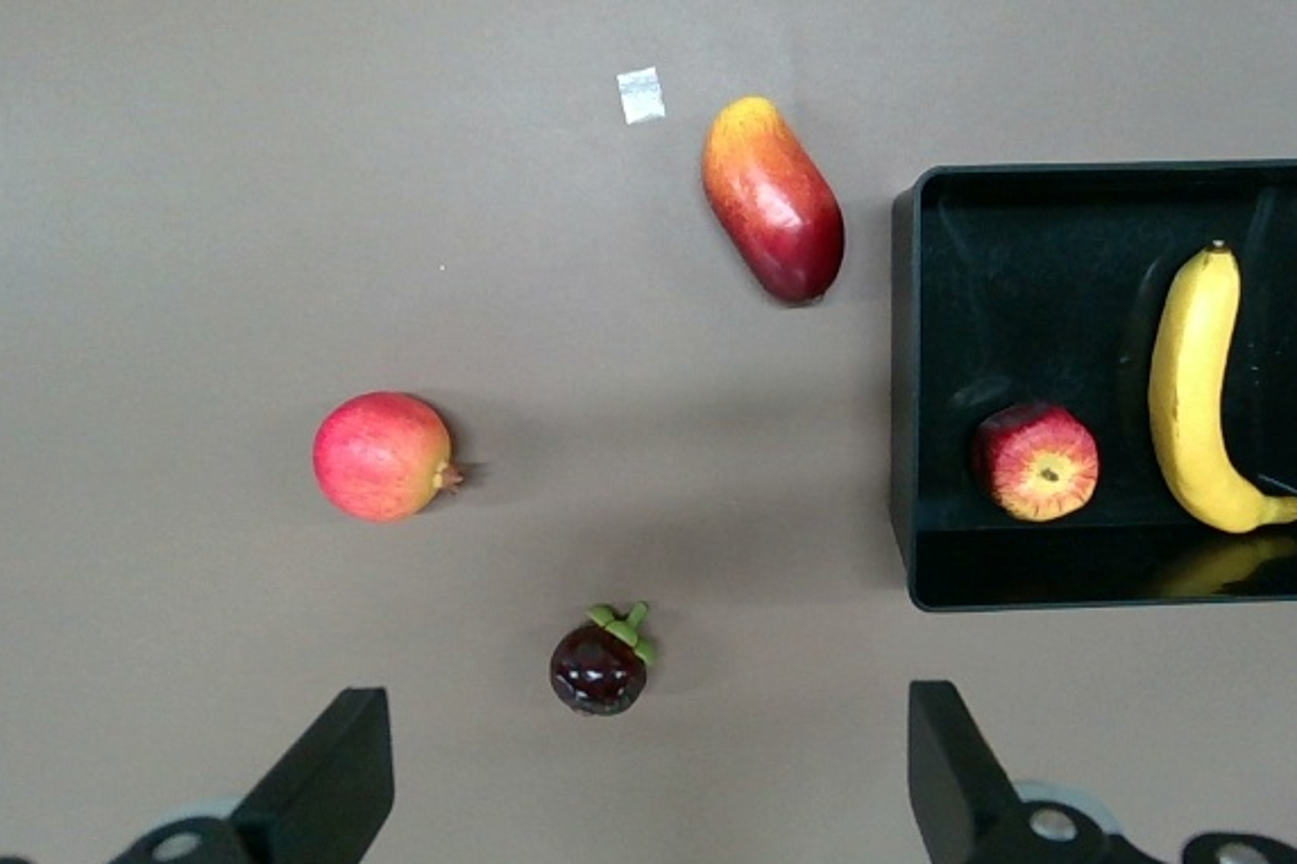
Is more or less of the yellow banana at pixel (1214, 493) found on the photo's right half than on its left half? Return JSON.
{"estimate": "more"}
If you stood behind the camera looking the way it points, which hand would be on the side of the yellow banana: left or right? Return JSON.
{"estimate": "right"}
